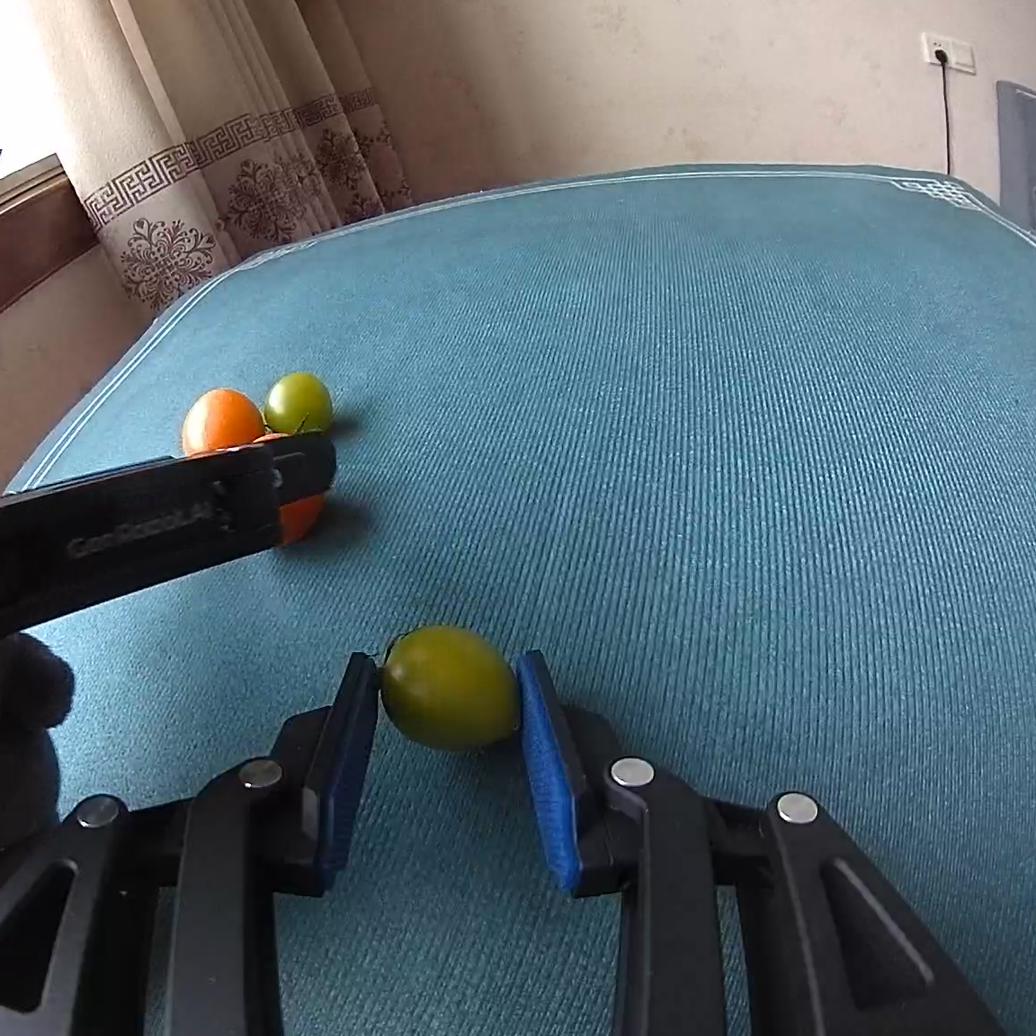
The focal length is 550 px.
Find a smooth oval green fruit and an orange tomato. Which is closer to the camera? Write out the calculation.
Smooth oval green fruit: pixel (449, 690), depth ~ 10.7 cm
Orange tomato: pixel (224, 418), depth ~ 21.1 cm
Compare the depths: 10.7 < 21.1
Closer: smooth oval green fruit
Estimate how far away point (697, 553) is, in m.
0.142
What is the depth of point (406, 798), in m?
0.122
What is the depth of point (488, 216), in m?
0.380
